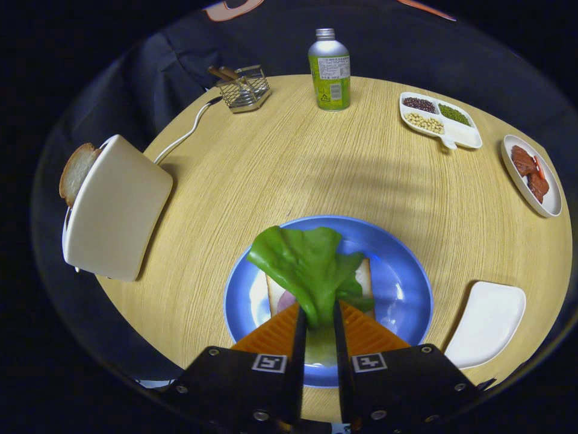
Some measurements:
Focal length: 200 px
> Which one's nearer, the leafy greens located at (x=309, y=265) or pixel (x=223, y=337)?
the leafy greens located at (x=309, y=265)
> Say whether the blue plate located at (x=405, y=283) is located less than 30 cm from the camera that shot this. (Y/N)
Y
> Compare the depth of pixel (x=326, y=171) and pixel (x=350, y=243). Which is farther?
pixel (x=326, y=171)
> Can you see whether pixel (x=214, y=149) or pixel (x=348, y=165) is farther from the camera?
pixel (x=214, y=149)
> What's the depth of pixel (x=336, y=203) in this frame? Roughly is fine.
24 cm
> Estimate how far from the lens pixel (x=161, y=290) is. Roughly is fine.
25 cm
